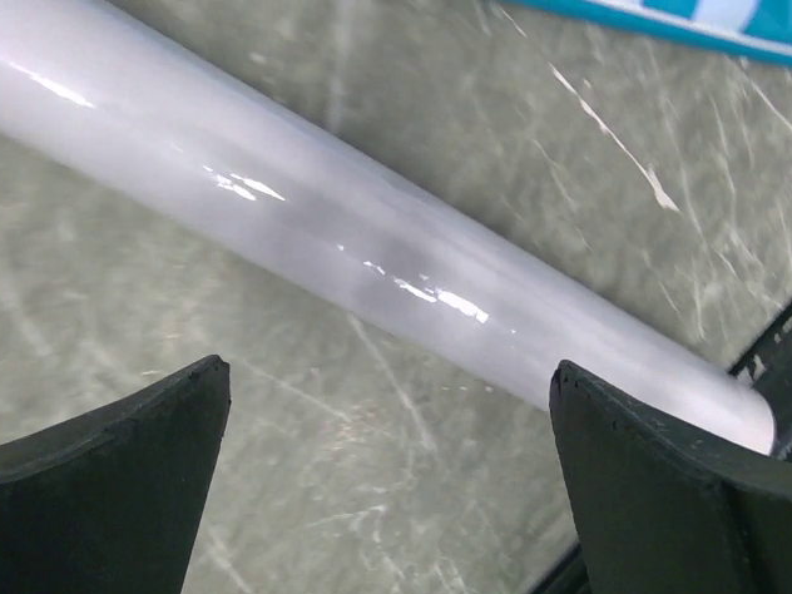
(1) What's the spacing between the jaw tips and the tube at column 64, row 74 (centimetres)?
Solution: about 15.5 centimetres
